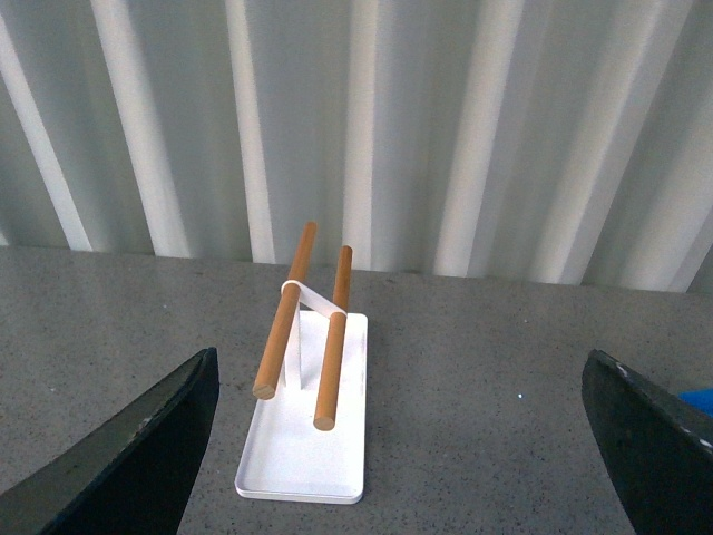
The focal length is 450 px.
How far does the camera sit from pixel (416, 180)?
62.0 cm.

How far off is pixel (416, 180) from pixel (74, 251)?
55.0 cm.

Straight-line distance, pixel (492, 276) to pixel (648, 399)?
64.2 cm.

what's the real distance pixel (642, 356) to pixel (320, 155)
48.8 cm.

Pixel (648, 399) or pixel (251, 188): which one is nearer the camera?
Pixel (648, 399).

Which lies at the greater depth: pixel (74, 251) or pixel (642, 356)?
Pixel (74, 251).

